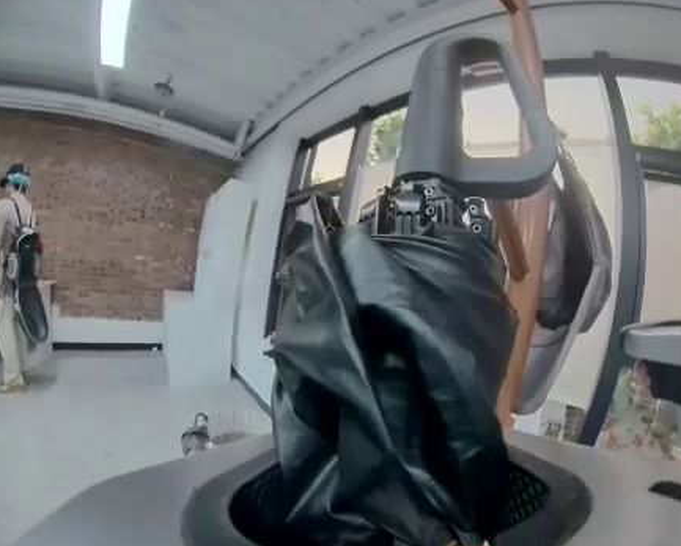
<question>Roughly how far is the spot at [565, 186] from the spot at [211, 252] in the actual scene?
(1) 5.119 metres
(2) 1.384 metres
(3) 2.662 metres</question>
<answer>(3) 2.662 metres</answer>
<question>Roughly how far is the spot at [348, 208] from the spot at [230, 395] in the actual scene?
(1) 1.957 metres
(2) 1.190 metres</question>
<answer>(1) 1.957 metres</answer>
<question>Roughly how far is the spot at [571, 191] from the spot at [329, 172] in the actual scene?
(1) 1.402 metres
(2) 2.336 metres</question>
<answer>(2) 2.336 metres</answer>
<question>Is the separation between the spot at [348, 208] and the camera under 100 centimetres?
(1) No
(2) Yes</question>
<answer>(1) No</answer>
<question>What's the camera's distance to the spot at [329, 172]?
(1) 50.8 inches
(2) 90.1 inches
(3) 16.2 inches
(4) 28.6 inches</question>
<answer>(2) 90.1 inches</answer>
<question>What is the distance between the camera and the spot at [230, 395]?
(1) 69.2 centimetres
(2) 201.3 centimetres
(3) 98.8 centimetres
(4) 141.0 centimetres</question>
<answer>(2) 201.3 centimetres</answer>
